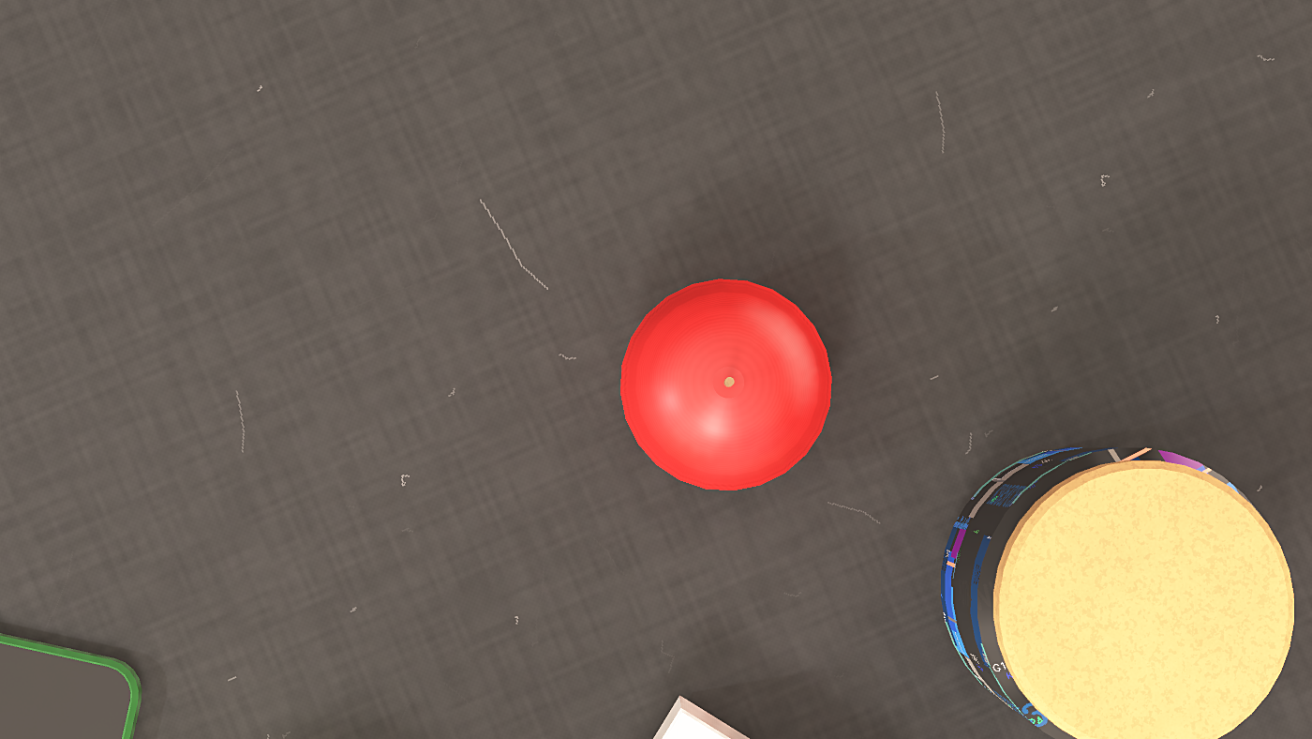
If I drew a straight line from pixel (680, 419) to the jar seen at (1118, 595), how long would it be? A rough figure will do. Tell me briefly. Estimated: 13 cm.
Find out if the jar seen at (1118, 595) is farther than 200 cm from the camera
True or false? false
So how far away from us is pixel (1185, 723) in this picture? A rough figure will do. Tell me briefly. 63 cm or so.
